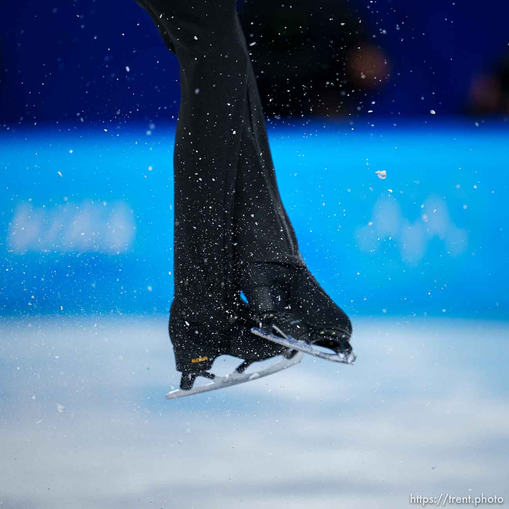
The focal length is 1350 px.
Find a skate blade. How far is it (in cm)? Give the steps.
Location: (236, 378)
Opposite edges: (166, 398), (301, 359)
Apparent size = √((301 - 166)² + (398 - 359)²) = 141 px
Real size ≈ 28.4 cm
Depth = focal length · real size / apparent size = 1350 · 28.4 / 141 = 271.9 cm
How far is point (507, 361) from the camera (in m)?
3.28
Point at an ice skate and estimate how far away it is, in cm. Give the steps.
Location: (218, 344)
Opposite edges: (175, 354), (302, 354)
Apparent size = 302 - 175 = 127 px
Real size ≈ 25.7 cm
Depth = focal length · real size / apparent size = 1350 · 25.7 / 127 = 273.2 cm
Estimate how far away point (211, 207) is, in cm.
265.9
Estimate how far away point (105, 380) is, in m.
3.09
